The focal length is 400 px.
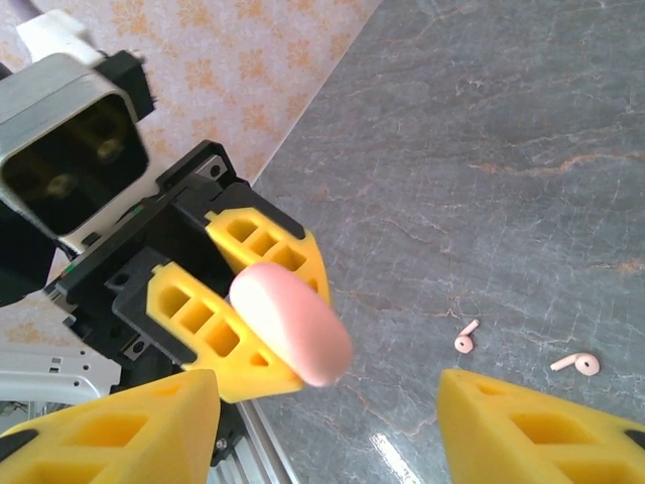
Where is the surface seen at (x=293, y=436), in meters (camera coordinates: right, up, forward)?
(-0.038, -0.228, 0.453)

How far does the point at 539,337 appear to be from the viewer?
334 mm

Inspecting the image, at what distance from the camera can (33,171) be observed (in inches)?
4.17

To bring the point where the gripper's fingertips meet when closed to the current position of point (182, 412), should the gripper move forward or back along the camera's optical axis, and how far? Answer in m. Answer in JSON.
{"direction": "back", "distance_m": 0.021}

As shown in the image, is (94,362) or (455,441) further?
(94,362)

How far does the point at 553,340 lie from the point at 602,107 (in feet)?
0.751

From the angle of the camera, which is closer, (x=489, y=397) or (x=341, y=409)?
(x=489, y=397)

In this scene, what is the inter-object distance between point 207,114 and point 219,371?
25.67 inches

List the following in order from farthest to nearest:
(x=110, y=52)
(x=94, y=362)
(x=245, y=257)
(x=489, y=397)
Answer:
(x=110, y=52) > (x=94, y=362) > (x=245, y=257) > (x=489, y=397)

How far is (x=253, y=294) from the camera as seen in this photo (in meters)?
0.124

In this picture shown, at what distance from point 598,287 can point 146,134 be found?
663 mm

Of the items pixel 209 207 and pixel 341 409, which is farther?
pixel 341 409

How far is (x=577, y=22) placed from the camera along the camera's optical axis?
16.79 inches

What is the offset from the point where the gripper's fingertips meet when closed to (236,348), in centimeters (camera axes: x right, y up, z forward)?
(-3.1, -0.2, 4.0)

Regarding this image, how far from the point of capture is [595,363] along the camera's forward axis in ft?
0.973

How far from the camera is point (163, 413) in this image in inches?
2.67

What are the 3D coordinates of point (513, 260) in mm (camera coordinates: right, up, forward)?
(177, -21, 372)

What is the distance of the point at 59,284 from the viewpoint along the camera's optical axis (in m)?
0.145

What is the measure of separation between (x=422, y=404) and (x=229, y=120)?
0.581 metres

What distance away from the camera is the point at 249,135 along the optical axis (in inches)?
29.85

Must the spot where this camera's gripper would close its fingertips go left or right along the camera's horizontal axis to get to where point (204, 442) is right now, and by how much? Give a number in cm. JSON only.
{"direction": "left", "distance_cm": 2.7}

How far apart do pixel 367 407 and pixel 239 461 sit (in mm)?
201

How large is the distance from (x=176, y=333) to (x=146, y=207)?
58mm

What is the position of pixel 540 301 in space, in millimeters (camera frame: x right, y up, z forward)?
(188, -55, 343)

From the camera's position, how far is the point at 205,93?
2.227ft

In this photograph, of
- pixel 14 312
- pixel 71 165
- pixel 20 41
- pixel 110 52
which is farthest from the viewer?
pixel 14 312

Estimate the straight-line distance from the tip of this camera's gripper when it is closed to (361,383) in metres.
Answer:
0.354
